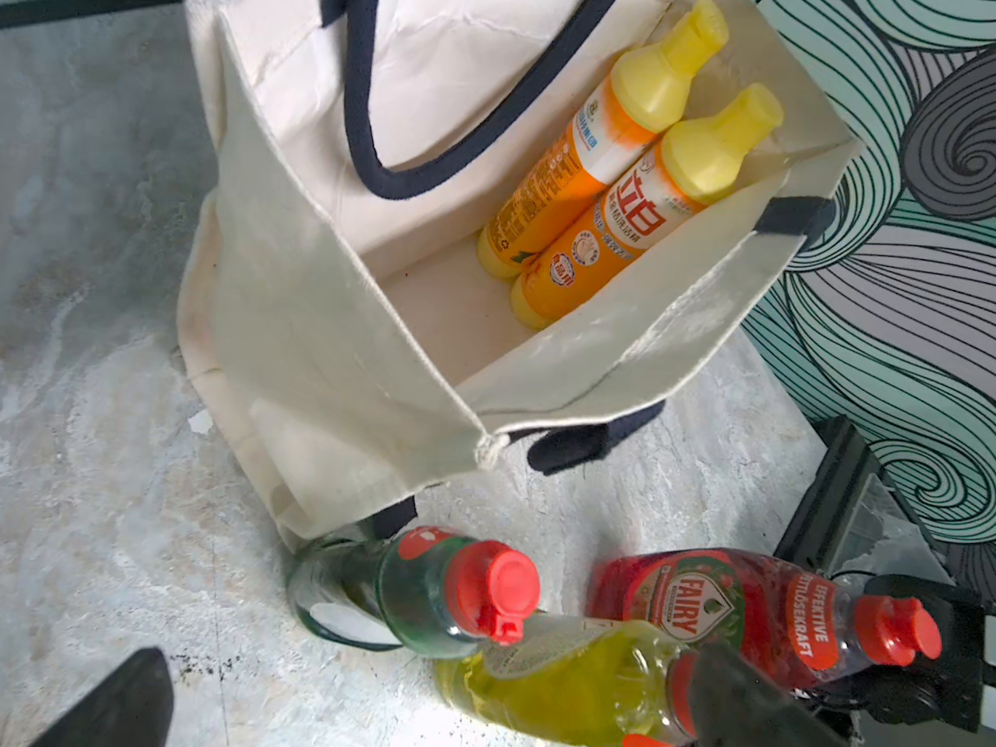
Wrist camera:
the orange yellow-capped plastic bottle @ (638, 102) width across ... 5.0 centimeters
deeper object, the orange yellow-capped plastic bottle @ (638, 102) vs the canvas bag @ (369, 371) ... The orange yellow-capped plastic bottle
